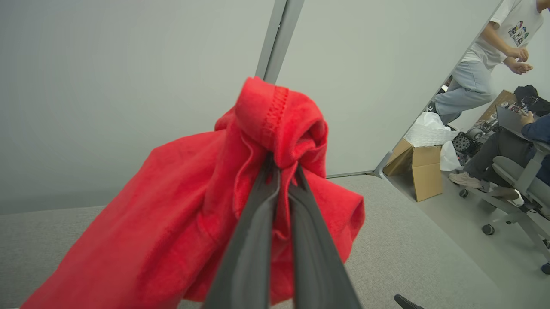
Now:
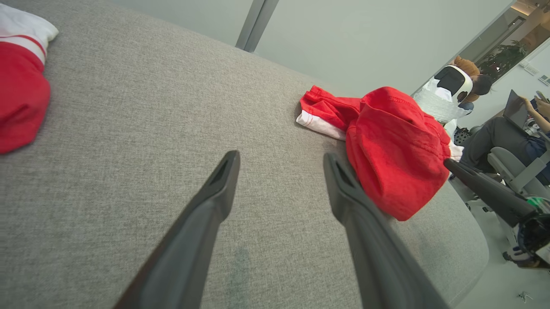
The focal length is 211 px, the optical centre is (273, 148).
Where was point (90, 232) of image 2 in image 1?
out of view
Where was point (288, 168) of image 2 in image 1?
out of view
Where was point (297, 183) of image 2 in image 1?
out of view
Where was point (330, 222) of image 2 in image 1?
out of view
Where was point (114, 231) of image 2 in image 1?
out of view
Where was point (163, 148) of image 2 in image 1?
out of view
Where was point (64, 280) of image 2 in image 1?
out of view
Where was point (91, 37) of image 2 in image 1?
out of view
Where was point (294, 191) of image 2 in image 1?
out of view
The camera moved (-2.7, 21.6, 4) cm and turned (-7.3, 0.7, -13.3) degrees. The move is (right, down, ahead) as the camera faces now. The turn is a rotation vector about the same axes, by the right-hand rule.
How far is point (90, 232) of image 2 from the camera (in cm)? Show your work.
In image 1: out of view, so can't triangulate
Estimated depth ≈ 11.3 cm
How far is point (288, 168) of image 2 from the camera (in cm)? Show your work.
In image 1: out of view, so can't triangulate
Estimated depth ≈ 22.1 cm
